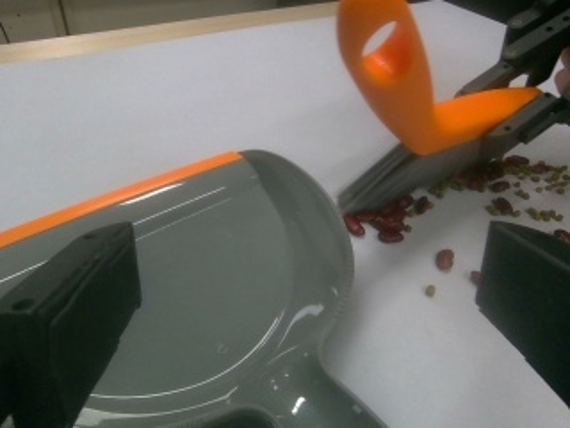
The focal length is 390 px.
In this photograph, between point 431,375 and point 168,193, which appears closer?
point 431,375

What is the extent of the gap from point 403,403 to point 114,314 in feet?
0.439

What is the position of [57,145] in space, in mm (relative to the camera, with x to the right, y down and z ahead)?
(-151, -46, 250)

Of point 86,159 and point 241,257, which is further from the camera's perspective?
point 86,159

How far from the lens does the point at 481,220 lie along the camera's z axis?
252 millimetres

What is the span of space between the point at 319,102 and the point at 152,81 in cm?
14.6

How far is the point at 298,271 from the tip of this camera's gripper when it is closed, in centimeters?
9.0

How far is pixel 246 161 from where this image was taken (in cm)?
25.0

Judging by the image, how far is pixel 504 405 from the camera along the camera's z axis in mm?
167

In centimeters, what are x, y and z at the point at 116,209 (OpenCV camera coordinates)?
(-9.2, -0.2, 20.7)

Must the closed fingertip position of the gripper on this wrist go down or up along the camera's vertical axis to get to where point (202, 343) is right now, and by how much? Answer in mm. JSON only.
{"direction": "down", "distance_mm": 48}

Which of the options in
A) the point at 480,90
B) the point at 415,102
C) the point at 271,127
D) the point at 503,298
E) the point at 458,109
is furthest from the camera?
the point at 271,127

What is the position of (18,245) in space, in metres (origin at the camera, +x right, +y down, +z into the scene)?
(-0.130, 0.015, 0.182)

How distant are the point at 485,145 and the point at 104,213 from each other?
0.682ft

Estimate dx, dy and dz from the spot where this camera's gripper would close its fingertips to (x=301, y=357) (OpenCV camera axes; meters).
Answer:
(0.002, 0.054, 0.053)

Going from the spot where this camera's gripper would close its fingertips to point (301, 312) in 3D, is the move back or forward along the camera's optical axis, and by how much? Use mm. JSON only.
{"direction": "forward", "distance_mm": 70}

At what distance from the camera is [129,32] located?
17.45 inches

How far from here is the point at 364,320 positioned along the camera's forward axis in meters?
0.187

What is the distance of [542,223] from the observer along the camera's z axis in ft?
0.845

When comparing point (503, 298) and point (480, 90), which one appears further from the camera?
point (480, 90)

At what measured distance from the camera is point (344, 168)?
0.273 metres

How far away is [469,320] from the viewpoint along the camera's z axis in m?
0.196

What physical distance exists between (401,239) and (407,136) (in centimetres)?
7.0

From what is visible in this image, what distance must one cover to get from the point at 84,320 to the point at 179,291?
0.123 metres

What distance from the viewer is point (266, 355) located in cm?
16.6

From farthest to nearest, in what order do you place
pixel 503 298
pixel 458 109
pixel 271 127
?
pixel 271 127 > pixel 458 109 > pixel 503 298

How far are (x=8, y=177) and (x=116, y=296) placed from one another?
0.664 feet
